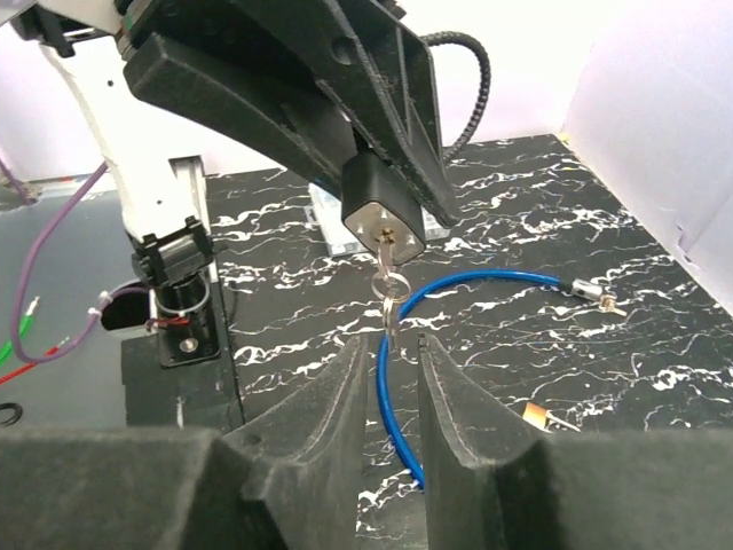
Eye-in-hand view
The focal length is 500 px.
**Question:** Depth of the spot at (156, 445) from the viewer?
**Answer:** Approx. 4.0 cm

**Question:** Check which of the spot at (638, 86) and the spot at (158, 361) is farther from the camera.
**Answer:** The spot at (638, 86)

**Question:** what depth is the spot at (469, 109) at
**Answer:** Approx. 95.5 cm

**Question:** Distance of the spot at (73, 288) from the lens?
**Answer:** Approx. 67.8 cm

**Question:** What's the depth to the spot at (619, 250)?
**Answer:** Approx. 78.9 cm

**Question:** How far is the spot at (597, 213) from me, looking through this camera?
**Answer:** Approx. 85.0 cm

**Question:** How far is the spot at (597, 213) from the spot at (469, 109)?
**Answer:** Approx. 31.5 cm

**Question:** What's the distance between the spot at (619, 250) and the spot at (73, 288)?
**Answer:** Approx. 81.1 cm

